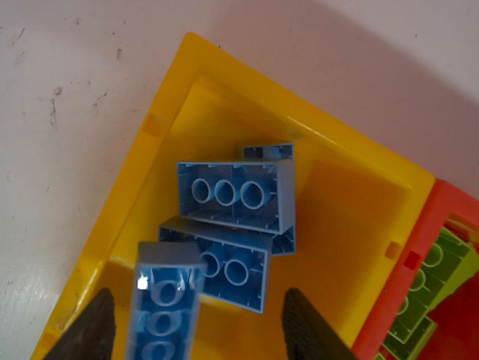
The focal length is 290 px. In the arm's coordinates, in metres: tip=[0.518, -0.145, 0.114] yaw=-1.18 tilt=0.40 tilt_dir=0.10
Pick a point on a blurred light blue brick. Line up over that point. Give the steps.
Blurred light blue brick: pixel (161, 319)
Where the gripper would land: (189, 272)
Offset right in the image: about -0.012 m
Offset up in the image: about -0.018 m
Image right, in the arm's axes = (cos(yaw), sin(yaw)) = (cos(-1.18), sin(-1.18)) = (0.381, -0.925)
Image up, in the arm's axes = (-sin(yaw), cos(yaw)) = (0.925, 0.381)
Move = offset right * image right + offset up * image up = -0.012 * (0.381, -0.925) + (-0.018) * (0.925, 0.381) = (-0.021, 0.004) m
Goal = tip + move = (0.518, -0.145) + (-0.021, 0.004) = (0.497, -0.141) m
Length of the move = sqrt((-0.021)^2 + 0.004^2) = 0.021 m
Already lined up (within 0.02 m)? 0.021 >= 0.02, so no
